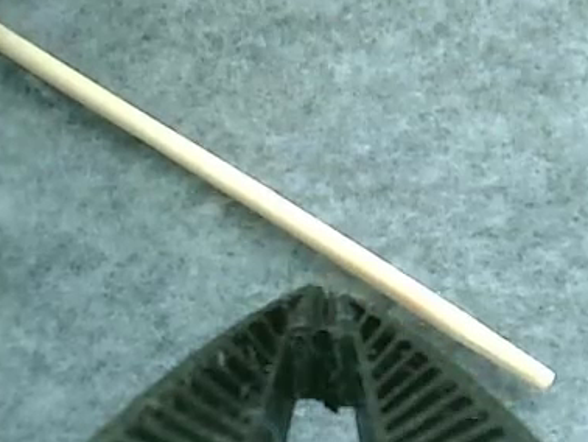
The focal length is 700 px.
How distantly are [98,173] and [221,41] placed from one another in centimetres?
4.1

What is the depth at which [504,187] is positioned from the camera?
150 mm

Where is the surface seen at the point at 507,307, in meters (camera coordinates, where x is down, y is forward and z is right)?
(0.018, 0.145, 0.045)

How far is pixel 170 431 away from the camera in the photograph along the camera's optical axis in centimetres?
9.3

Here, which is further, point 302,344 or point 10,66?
point 10,66

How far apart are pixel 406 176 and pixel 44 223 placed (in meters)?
0.08

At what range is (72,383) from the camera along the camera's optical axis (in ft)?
0.51

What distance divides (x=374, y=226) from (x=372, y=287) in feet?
0.04

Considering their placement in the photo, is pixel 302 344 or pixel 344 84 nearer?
pixel 302 344

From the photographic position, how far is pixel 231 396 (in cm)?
9.9

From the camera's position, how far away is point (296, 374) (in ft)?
0.37

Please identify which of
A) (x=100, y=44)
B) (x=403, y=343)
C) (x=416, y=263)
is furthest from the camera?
(x=100, y=44)

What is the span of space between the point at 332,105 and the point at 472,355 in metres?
0.06

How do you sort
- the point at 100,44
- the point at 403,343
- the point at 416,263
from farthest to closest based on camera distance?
1. the point at 100,44
2. the point at 416,263
3. the point at 403,343

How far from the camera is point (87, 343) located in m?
0.16

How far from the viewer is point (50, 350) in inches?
6.20

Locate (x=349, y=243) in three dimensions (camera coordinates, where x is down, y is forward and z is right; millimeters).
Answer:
(5, 150, 12)

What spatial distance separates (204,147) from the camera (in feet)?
0.53

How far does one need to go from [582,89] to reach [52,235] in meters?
0.12

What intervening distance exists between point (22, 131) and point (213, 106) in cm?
4.4

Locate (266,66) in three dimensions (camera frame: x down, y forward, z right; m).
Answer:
(-0.036, 0.163, -0.006)

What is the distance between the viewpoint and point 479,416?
3.66 inches
